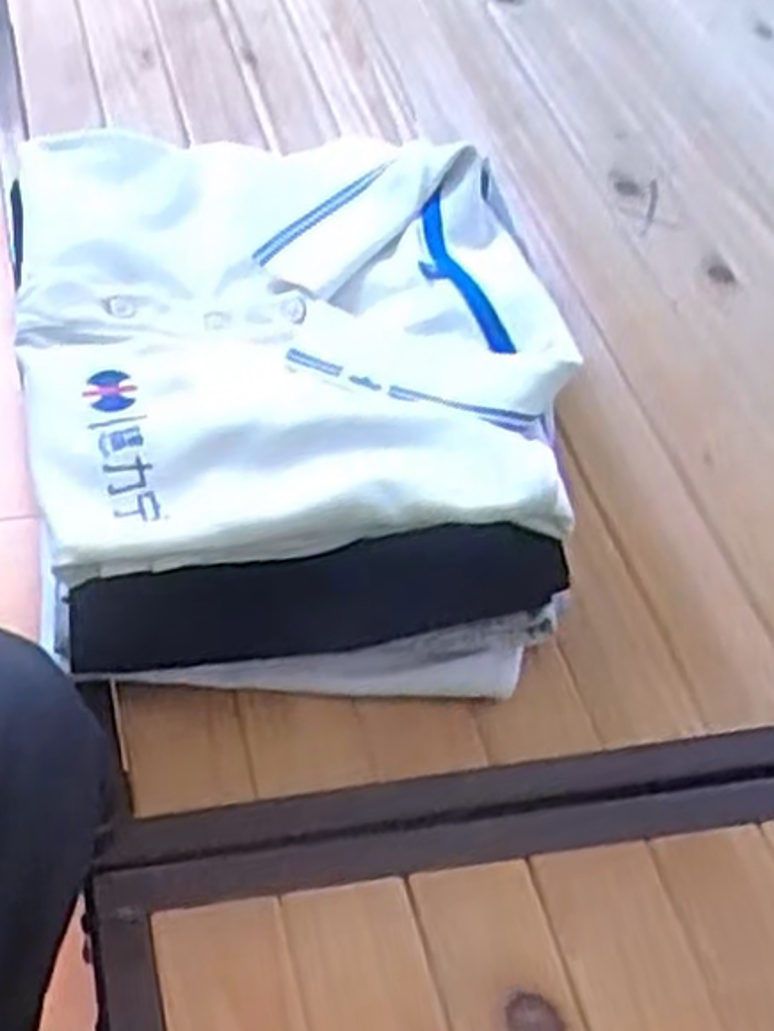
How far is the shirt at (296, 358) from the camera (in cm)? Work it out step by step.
Opposite edges: (17, 358), (579, 358)
True size ≈ 26.4 cm
Size in pixels = 579 - 17 = 562 px
Focal length ≈ 1240 px
Distance = focal length · true size / size in pixels = 1240 · 26.4 / 562 = 58.2 cm
